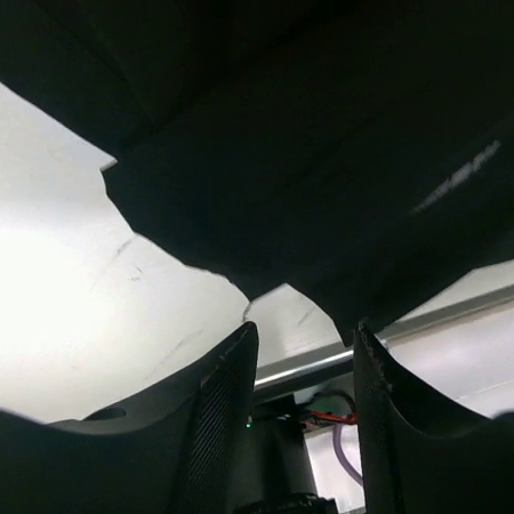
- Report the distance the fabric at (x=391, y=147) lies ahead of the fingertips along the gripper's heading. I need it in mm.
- 48 mm
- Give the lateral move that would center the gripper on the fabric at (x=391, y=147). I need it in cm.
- Right 3 cm
